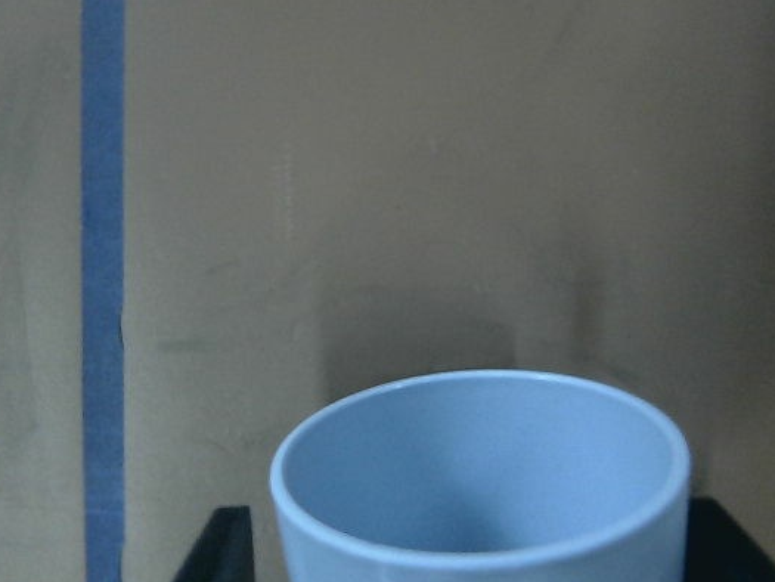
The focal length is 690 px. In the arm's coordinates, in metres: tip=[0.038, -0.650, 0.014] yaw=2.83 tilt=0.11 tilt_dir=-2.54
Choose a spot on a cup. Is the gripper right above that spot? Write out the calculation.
Cup: pixel (459, 495)
Where the gripper would land: (460, 516)
Gap right in the picture ≈ 0.001 m
Gap up in the picture ≈ 0.003 m
Picture right, in the arm's axes = (cos(yaw), sin(yaw)) = (cos(2.83), sin(2.83)) = (-0.952, 0.307)
Picture up, in the arm's axes = (-sin(yaw), cos(yaw)) = (-0.307, -0.952)
Move = gap right · picture right + gap up · picture up = 0.001 · (-0.952, 0.307) + 0.003 · (-0.307, -0.952) = (-0.002, -0.003) m
New position = tip + move = (0.038, -0.650) + (-0.002, -0.003) = (0.036, -0.653) m
Length of the move = √((-0.002)² + (-0.003)²) = 0.004 m
Lined up (within 0.02 m)? 0.004 < 0.02, so yes
